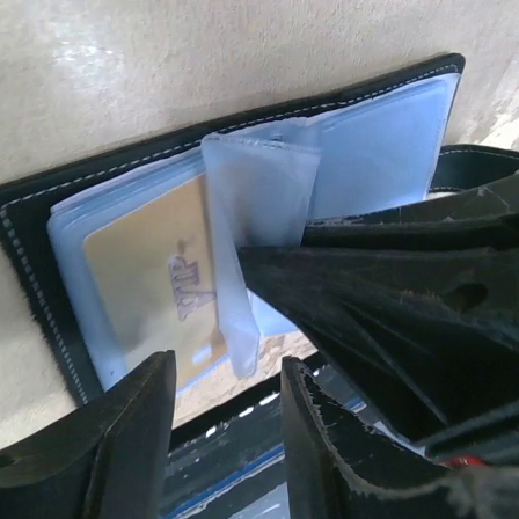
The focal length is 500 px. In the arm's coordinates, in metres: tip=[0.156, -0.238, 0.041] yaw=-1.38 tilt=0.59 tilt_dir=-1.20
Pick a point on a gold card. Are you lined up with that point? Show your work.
Gold card: pixel (148, 278)
Going straight down, the gripper lands at: (183, 309)
Error right in the picture ≈ -0.010 m
Error up in the picture ≈ 0.019 m
Picture right, in the arm's axes = (cos(yaw), sin(yaw)) = (cos(-1.38), sin(-1.38)) = (0.190, -0.982)
Picture up, in the arm's axes = (-sin(yaw), cos(yaw)) = (0.982, 0.190)
Move = error right × picture right + error up × picture up = -0.010 × (0.190, -0.982) + 0.019 × (0.982, 0.190) = (0.017, 0.013) m
Goal = tip + move = (0.156, -0.238) + (0.017, 0.013) = (0.173, -0.225) m
Length of the move = √(0.017² + 0.013²) = 0.021 m
Lined up (within 0.02 m)? 0.021 ≥ 0.02, so no
